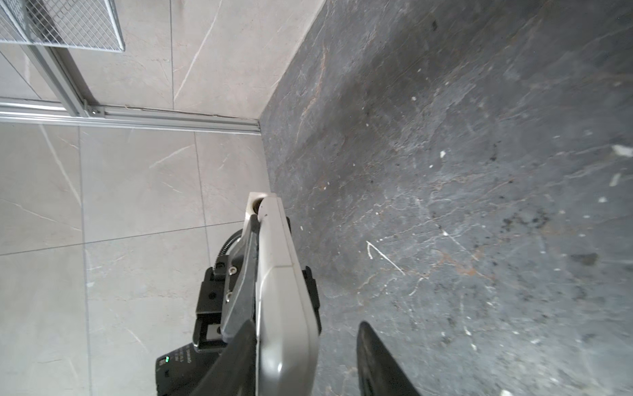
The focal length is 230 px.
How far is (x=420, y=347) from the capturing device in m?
0.28

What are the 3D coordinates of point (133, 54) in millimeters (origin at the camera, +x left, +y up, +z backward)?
(353, 260, -429)

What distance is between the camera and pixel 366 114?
0.33 meters

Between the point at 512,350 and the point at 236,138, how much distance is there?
2.425 ft

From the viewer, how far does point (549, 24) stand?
0.17m

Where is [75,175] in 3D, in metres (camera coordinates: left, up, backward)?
(0.557, 0.048, -0.503)

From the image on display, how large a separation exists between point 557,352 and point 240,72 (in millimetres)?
642

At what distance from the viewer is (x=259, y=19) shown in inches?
16.56

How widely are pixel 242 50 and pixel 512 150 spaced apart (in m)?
0.49

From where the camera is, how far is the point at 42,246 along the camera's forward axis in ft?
1.48

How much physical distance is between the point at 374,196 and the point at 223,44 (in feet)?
1.36

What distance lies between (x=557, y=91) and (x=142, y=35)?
22.54 inches

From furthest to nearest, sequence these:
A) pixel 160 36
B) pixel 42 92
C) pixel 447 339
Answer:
pixel 42 92 > pixel 160 36 > pixel 447 339

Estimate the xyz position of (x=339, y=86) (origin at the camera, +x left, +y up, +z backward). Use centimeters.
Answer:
(-3.6, 16.6, -36.9)

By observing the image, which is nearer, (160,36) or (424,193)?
(424,193)

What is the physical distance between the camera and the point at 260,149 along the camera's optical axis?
0.76 meters

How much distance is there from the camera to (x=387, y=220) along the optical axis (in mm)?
311

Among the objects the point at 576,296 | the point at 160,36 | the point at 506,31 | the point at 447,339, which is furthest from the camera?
the point at 160,36

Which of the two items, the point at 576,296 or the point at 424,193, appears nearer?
the point at 576,296

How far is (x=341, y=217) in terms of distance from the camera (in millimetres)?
391

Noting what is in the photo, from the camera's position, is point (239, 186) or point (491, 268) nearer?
point (491, 268)

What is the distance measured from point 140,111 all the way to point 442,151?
0.69m

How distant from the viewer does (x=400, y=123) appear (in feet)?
0.93
